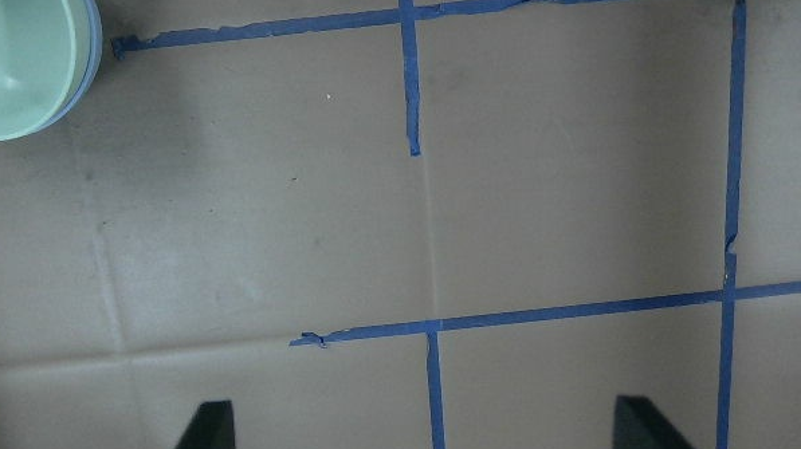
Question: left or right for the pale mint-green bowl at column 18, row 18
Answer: left

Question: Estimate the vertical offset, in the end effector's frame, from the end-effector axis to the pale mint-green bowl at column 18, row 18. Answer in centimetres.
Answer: 15.0 cm up

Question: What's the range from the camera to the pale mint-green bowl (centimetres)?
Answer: 42.0 cm

